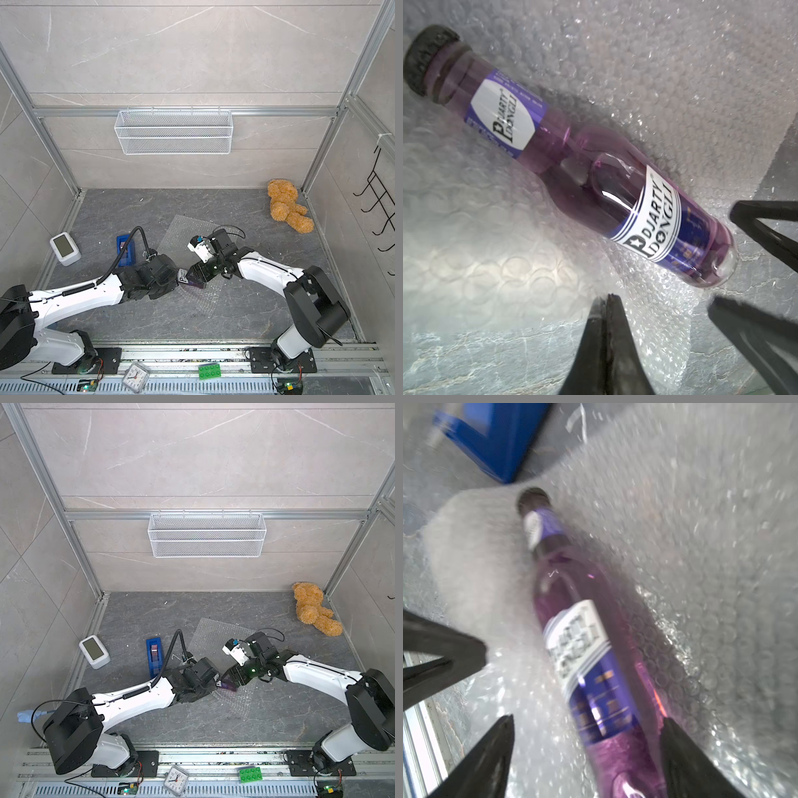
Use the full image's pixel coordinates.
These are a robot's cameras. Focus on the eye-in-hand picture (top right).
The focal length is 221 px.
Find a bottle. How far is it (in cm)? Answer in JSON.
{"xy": [582, 171], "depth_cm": 10.3}
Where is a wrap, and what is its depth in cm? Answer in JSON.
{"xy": [668, 84], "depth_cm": 17.9}
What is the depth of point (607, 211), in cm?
10.7
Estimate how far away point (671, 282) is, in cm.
21.6
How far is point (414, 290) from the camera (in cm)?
12.7
